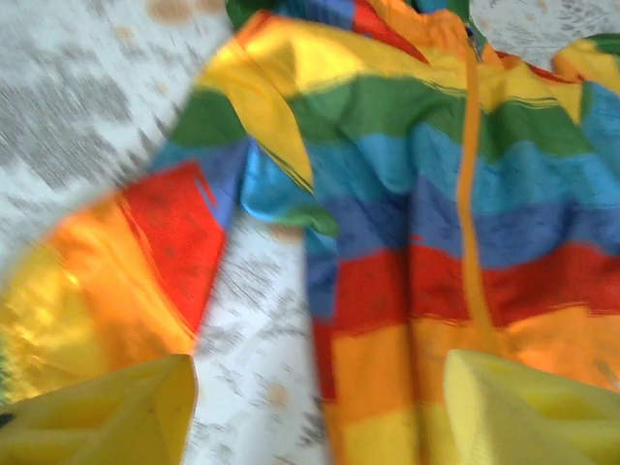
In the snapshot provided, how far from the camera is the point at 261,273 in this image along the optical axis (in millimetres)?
284

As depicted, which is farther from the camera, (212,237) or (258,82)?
(258,82)

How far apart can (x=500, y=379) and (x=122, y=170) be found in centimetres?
29.2

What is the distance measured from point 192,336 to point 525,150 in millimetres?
334

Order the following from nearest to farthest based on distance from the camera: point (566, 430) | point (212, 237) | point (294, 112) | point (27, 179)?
1. point (566, 430)
2. point (212, 237)
3. point (27, 179)
4. point (294, 112)

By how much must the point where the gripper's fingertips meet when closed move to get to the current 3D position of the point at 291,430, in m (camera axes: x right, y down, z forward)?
(-0.017, 0.098, 0.157)

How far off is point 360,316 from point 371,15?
259 mm

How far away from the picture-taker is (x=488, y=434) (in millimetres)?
72

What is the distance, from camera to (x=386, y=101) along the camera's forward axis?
1.015 ft

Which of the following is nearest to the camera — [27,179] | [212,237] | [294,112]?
[212,237]

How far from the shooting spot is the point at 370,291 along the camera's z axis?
0.942 ft

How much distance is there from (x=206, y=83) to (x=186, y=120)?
38 mm

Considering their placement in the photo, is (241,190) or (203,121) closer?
(241,190)

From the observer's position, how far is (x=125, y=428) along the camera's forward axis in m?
0.063

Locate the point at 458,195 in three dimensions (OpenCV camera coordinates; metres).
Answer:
(0.128, -0.034, 0.333)

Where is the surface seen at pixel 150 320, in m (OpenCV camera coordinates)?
(-0.104, 0.056, 0.241)

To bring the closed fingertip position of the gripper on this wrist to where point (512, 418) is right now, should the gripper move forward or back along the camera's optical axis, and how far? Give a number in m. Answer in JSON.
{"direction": "back", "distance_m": 0.031}

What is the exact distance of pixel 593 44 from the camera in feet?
1.580

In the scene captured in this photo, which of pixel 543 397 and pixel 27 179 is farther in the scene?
pixel 27 179

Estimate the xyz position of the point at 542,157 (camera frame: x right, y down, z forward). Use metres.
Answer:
(0.223, -0.074, 0.364)

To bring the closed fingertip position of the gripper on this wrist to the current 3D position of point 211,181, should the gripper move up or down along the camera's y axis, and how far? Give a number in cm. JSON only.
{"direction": "up", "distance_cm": 6.7}

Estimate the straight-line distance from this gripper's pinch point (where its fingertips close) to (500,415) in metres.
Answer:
0.042

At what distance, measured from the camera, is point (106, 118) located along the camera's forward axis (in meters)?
0.300

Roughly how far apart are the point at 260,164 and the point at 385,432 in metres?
0.202

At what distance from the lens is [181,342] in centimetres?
23.6

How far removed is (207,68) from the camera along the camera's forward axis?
326 millimetres

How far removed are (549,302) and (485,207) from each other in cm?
10.0
